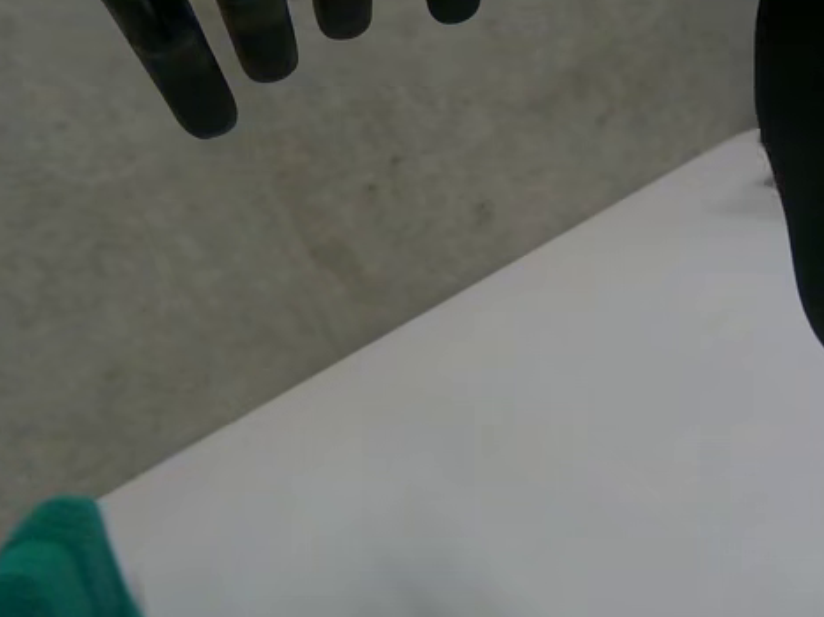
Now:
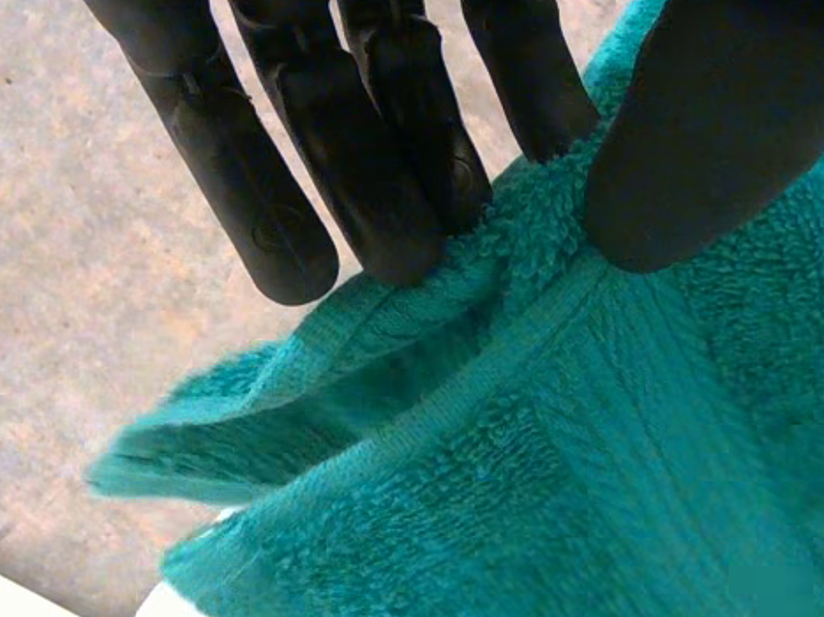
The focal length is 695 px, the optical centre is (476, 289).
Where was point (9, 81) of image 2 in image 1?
out of view
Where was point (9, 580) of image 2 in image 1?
out of view
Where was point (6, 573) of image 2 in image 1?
out of view
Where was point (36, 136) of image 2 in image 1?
out of view
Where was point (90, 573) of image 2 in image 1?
out of view
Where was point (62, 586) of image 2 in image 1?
out of view
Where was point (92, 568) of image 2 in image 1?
out of view
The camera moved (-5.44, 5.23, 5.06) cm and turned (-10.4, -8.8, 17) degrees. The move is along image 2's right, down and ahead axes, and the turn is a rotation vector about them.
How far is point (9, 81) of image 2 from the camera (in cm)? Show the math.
Match in image 1: out of view, so can't triangulate
Estimated depth ~ 53.4 cm
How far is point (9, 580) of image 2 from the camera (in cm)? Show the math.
Match in image 1: out of view, so can't triangulate
Estimated depth ~ 58.6 cm
